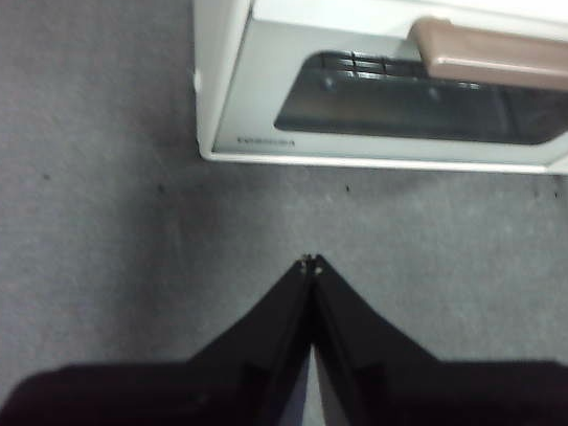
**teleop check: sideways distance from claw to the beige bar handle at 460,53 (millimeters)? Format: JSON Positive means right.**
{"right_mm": 65}

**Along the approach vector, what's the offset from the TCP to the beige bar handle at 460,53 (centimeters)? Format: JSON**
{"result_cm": 11.2}

